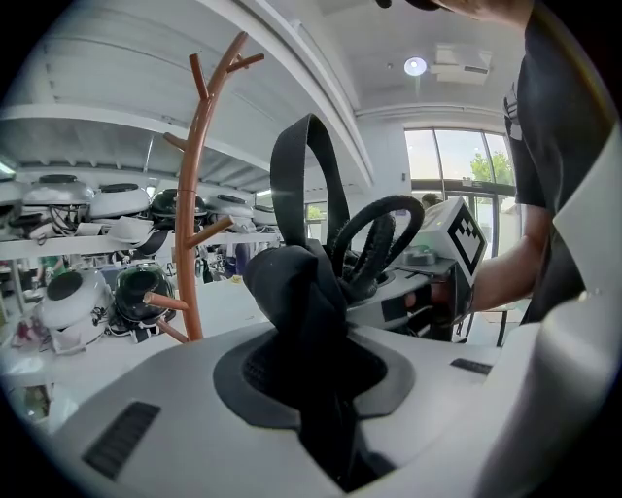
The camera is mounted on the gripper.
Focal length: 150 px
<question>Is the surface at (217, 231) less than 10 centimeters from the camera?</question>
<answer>No.</answer>
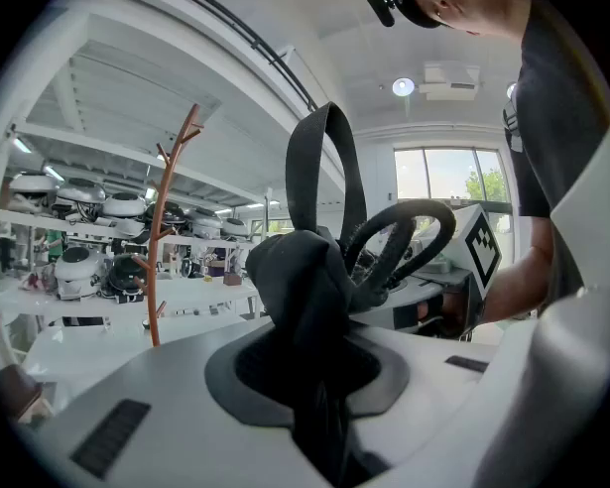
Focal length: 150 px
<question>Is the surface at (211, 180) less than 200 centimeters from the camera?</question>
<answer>Yes.</answer>
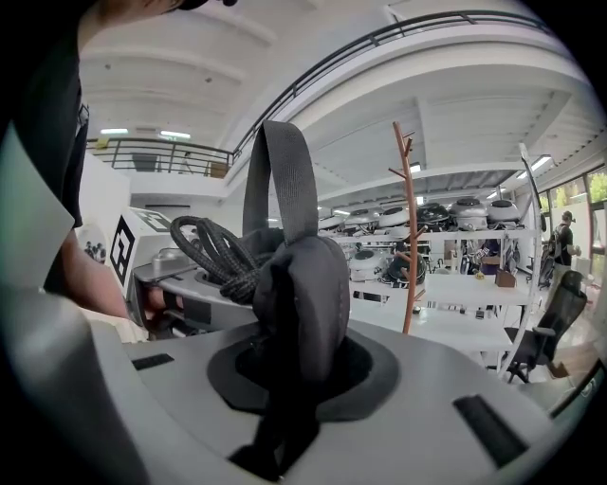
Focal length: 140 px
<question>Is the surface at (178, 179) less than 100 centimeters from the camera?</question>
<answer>No.</answer>
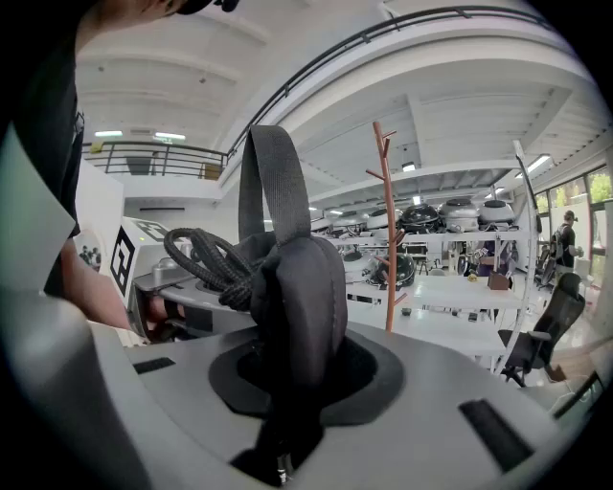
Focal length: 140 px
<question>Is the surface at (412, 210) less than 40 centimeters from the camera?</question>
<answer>No.</answer>
